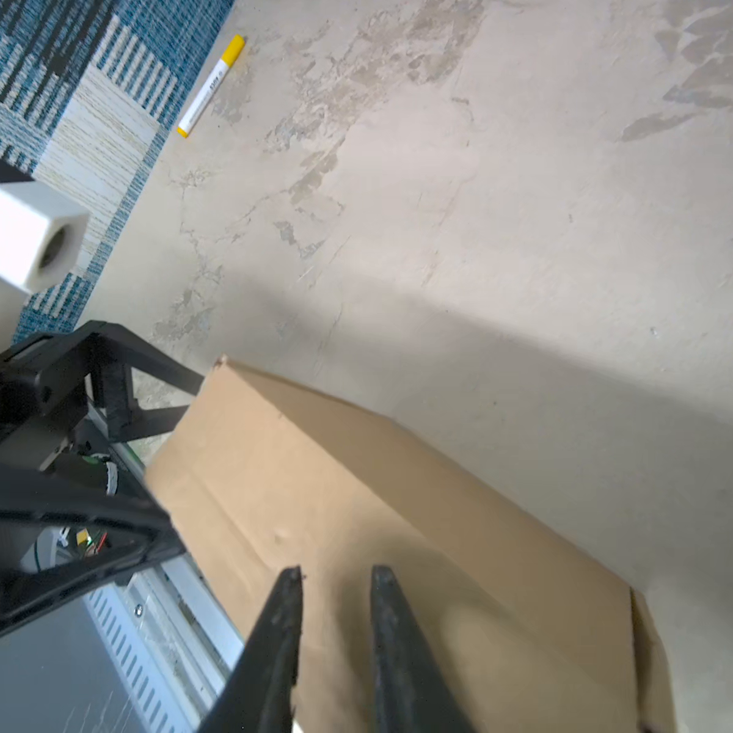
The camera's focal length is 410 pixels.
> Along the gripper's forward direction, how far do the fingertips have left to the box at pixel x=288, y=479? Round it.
Still 0.03 m.
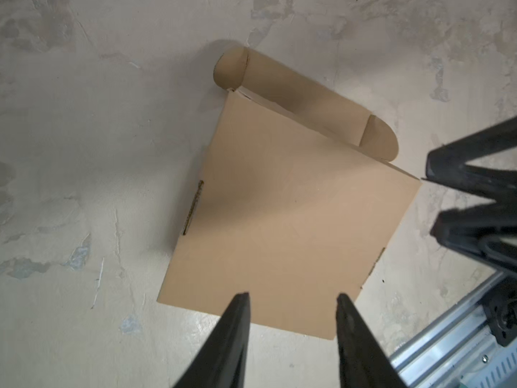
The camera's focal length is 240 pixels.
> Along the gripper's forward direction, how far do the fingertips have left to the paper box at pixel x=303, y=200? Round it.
Still 0.08 m.
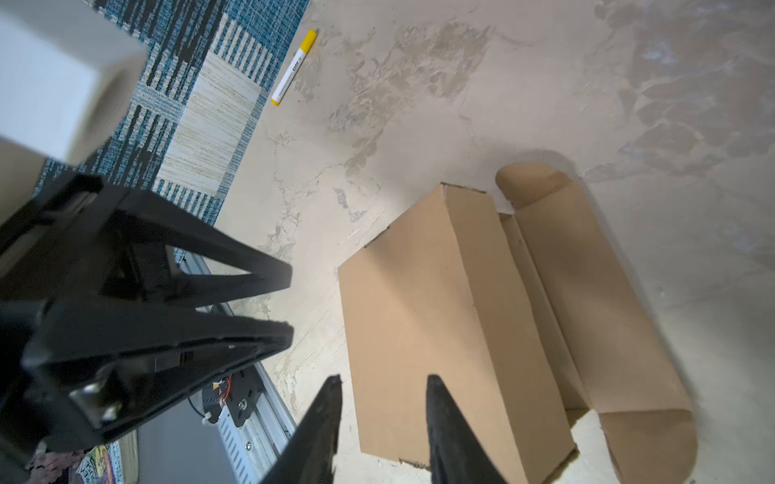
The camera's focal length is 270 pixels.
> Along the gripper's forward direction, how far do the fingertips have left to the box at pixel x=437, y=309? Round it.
Still 0.07 m.
